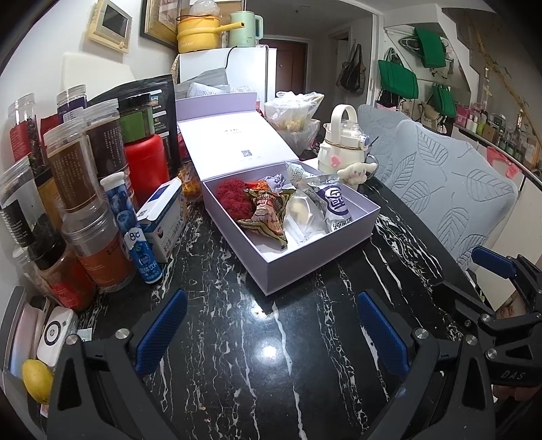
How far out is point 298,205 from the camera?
347mm

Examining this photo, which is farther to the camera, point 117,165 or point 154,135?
point 154,135

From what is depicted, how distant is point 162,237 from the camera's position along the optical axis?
0.263 meters

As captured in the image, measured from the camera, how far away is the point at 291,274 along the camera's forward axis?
0.250m

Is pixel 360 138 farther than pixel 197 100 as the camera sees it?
No

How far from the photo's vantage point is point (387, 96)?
1.460 metres

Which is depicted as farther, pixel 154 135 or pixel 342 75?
pixel 342 75

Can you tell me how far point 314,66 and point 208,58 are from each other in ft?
9.910

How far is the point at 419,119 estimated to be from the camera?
166.9cm

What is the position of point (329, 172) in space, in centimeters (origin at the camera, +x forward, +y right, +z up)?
(38.2, 11.6, 11.0)

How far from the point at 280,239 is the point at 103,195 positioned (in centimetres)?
24.7

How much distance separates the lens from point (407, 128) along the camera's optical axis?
48.7cm

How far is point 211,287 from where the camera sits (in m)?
0.251

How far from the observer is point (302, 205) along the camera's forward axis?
0.345m

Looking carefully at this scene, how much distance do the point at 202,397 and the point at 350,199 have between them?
372 mm

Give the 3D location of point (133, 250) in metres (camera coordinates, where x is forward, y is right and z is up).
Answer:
(0.216, -0.169, -0.027)

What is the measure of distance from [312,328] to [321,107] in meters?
3.555

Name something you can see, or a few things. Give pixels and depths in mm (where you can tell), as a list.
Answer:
- clear pouch (301, 216)
- red bottle (146, 169): 286 mm
- white-and-purple packet (335, 203): 305 mm
- crinkled snack bag (268, 213): 287 mm
- open lavender box (305, 260): 250 mm
- blue tube (129, 226): 206 mm
